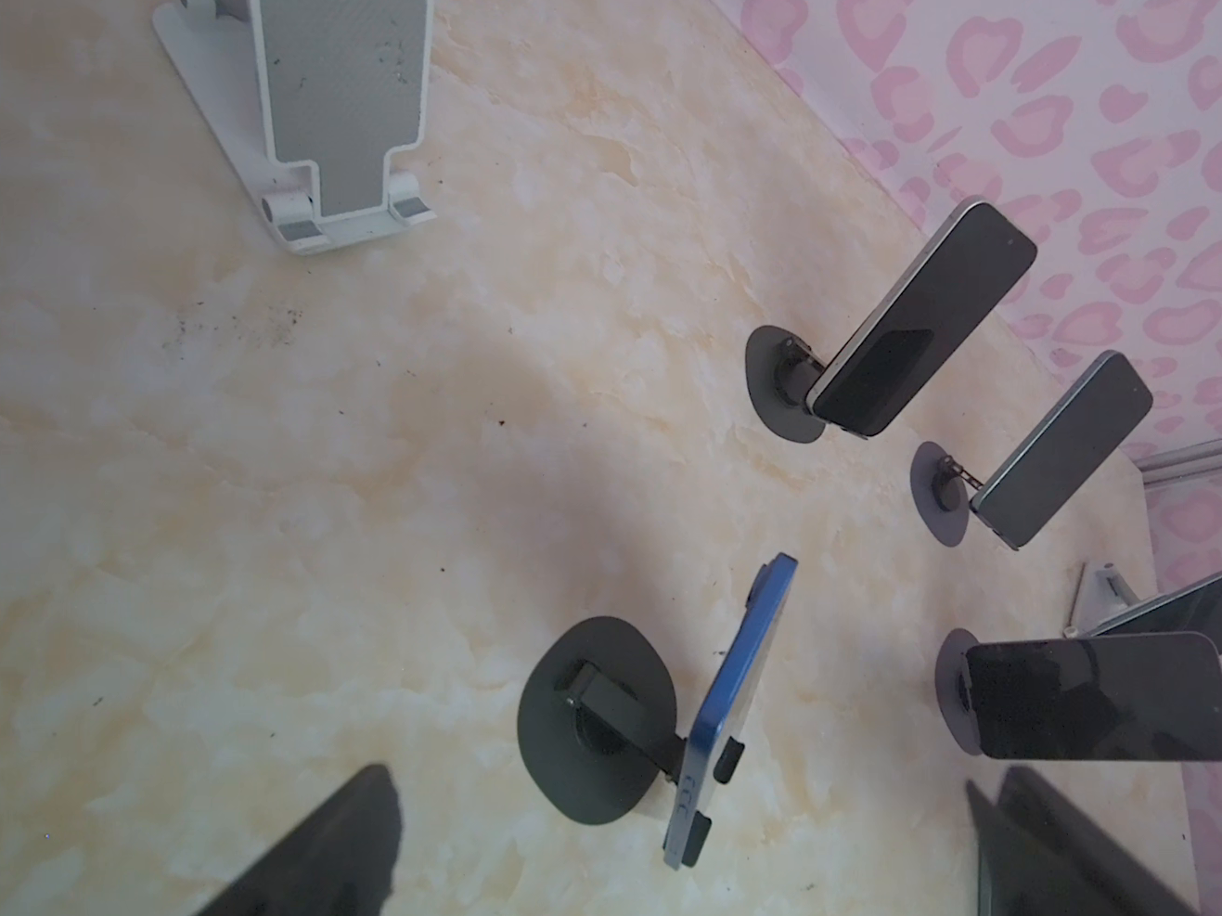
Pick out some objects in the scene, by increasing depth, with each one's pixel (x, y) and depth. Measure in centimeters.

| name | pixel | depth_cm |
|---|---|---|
| black phone stand | [597, 714] | 28.3 |
| black smartphone | [974, 259] | 35.0 |
| black phone stand | [781, 369] | 44.9 |
| black smartphone | [1107, 403] | 46.0 |
| black phone stand | [953, 696] | 47.8 |
| black phone stand | [941, 488] | 54.0 |
| white phone stand | [1102, 593] | 66.6 |

